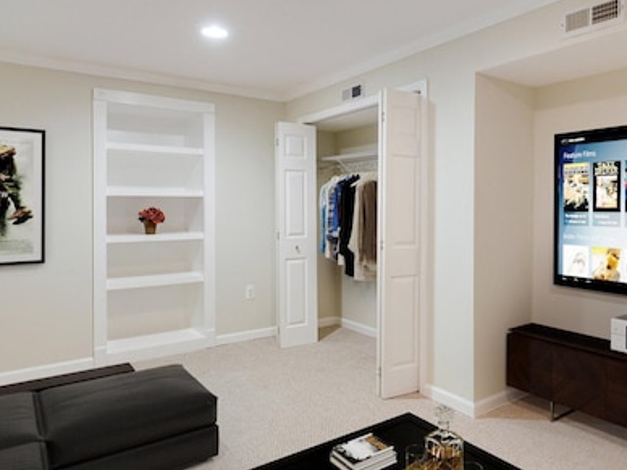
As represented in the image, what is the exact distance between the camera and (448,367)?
3.45m

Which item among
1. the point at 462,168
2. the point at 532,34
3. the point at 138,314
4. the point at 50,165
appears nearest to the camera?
the point at 532,34

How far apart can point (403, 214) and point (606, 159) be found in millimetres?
1373

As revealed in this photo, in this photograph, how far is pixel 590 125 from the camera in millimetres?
3175

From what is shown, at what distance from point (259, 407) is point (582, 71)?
3.13m

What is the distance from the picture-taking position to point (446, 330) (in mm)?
3442

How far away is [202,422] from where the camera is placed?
268cm

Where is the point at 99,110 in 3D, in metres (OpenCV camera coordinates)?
(-1.83, -1.08, 4.21)

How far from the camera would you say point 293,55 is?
3.83 m

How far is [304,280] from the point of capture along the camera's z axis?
5.00 metres

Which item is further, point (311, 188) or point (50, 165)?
point (311, 188)

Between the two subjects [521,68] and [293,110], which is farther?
[293,110]

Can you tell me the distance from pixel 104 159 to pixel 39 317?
139cm

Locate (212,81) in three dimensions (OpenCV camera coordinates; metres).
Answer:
(-0.96, -1.48, 4.64)

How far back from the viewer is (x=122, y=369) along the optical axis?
3217 millimetres

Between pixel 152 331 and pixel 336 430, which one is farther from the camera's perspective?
pixel 152 331

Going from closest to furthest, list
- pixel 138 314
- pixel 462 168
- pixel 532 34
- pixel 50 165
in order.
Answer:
1. pixel 532 34
2. pixel 462 168
3. pixel 50 165
4. pixel 138 314

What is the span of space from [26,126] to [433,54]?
322 centimetres

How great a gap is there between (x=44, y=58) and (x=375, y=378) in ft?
12.1

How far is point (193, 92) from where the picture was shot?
15.3 feet

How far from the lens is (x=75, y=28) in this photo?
129 inches

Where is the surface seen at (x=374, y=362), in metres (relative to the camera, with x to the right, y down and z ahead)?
(0.54, 1.12, 4.35)

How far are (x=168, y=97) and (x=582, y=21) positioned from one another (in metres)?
3.47
